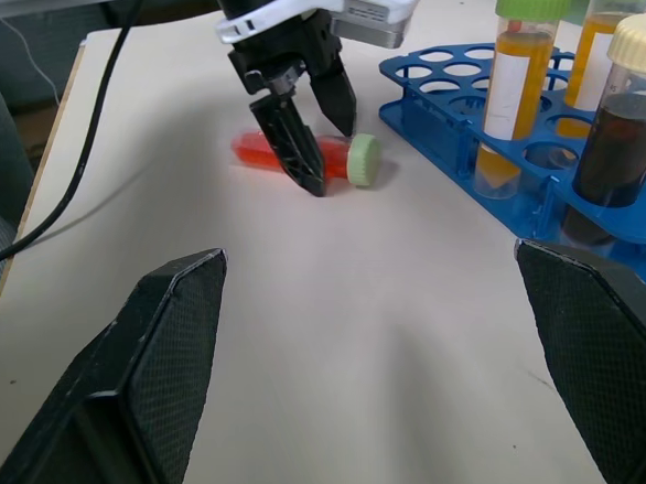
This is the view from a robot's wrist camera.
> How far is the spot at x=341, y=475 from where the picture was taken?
Close to 15.5 centimeters.
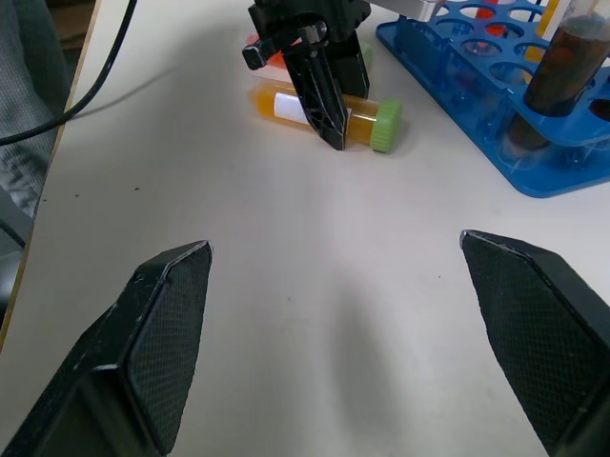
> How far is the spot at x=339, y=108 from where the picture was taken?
Close to 23.5 centimeters.
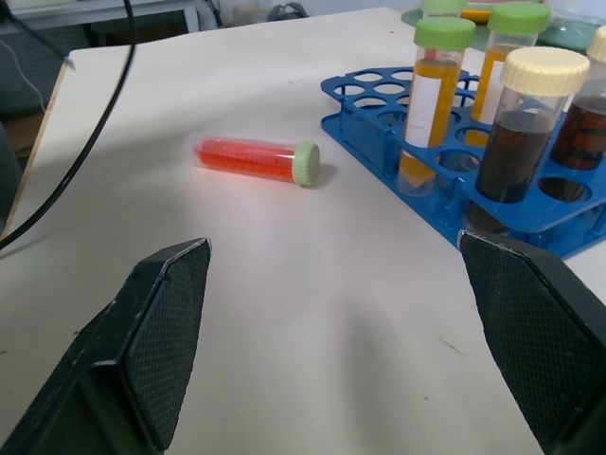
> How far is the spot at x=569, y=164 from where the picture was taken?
Close to 22.3 centimeters.
